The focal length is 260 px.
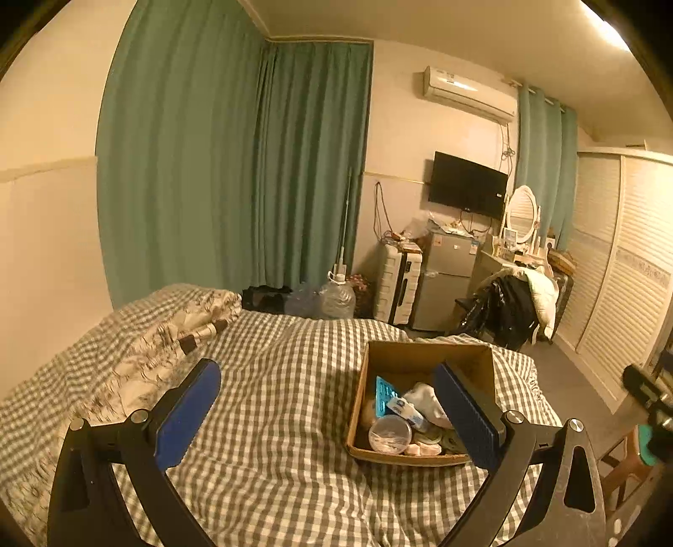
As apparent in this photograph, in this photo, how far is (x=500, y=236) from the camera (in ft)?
6.058

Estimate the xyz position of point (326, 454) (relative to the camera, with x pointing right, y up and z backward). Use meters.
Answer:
(0.000, -0.251, -0.331)

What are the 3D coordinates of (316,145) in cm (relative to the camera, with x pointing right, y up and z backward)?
(-8.6, 118.8, -192.5)

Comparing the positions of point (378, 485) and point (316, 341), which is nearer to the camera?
point (378, 485)

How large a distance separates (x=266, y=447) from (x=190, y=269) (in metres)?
1.209

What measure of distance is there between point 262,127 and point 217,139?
0.706 m

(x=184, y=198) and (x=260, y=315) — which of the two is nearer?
(x=260, y=315)

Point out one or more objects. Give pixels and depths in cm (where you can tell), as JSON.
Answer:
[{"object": "open cardboard box", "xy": [425, 358], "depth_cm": 41.8}, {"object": "white crumpled bag", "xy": [427, 402], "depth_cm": 35.5}, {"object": "round clear-lidded tub", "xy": [390, 434]}, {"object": "teal packet", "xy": [385, 398], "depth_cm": 37.7}, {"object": "water jug", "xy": [337, 297]}, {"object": "patterned pillow", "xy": [168, 337], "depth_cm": 46.6}]

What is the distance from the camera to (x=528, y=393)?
365 millimetres

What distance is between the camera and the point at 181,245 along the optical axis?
1.179 metres

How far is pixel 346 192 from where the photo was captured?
2.092 metres

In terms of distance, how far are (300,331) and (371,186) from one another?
1772 mm

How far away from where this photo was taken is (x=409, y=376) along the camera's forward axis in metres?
0.460

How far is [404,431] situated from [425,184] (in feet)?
6.714

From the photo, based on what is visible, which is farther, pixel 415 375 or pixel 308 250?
pixel 308 250

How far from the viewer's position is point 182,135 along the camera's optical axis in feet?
3.184

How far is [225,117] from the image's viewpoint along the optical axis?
132.6cm

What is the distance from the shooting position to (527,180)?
166.8 centimetres
